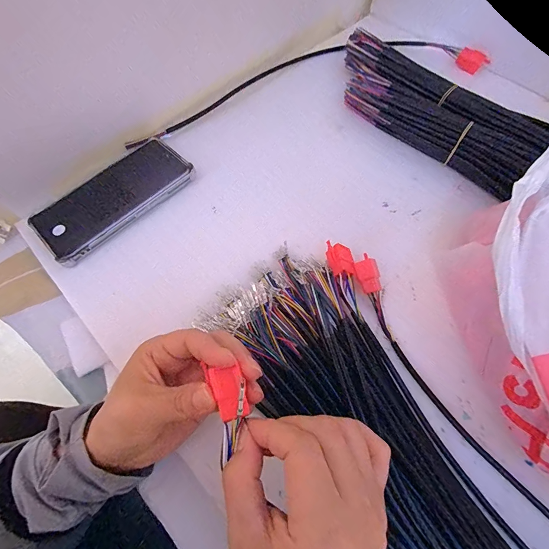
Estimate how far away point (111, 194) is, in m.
0.343
